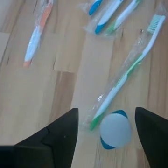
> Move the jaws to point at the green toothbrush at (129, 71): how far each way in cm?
Right 3.6 cm, then up 0.5 cm
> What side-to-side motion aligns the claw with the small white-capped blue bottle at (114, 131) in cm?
Right 0.4 cm
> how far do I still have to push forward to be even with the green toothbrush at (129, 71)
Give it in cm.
Approximately 9.7 cm
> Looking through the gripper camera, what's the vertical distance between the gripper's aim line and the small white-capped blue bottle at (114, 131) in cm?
Down 1.2 cm
